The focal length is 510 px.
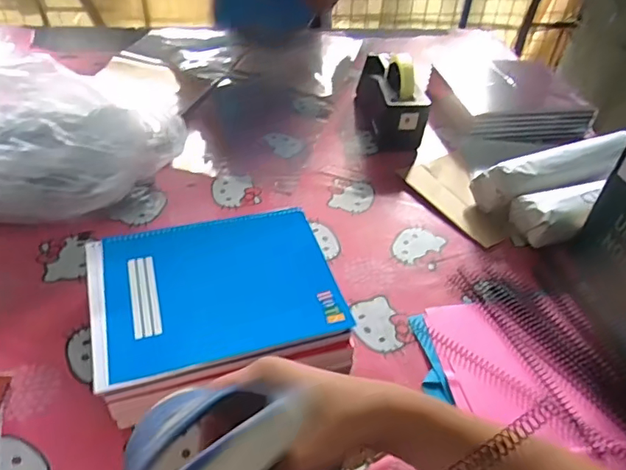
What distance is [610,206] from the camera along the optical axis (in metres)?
0.645

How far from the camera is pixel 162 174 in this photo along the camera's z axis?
796mm

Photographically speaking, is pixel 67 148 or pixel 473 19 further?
pixel 473 19

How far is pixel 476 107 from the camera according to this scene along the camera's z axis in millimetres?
1489

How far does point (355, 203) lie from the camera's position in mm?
788

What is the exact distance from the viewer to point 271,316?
550 millimetres

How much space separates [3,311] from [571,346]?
674mm

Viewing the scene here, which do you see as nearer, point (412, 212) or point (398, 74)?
point (412, 212)

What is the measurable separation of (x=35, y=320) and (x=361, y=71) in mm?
731

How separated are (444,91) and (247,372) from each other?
0.871m

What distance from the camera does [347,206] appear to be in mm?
778

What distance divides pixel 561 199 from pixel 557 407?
0.339 metres

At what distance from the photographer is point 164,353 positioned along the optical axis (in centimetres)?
50.8

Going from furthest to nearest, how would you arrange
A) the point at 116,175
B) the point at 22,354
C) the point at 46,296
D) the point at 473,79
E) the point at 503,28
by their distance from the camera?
the point at 503,28 > the point at 473,79 > the point at 116,175 > the point at 46,296 > the point at 22,354

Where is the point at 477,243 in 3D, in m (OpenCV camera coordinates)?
(0.237, 0.012, 0.729)

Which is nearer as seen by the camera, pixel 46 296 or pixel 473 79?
pixel 46 296

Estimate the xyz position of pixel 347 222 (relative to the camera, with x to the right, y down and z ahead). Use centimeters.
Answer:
(5.1, -1.8, 75.1)

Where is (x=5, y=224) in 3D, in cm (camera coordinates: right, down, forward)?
(-42.0, -1.5, 69.2)

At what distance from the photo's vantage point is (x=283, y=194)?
31.11 inches

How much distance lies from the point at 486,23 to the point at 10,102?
6.114 ft

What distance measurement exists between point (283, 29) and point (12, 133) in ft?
2.361

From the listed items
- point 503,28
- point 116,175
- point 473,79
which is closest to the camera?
point 116,175

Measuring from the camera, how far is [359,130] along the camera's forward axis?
3.173ft
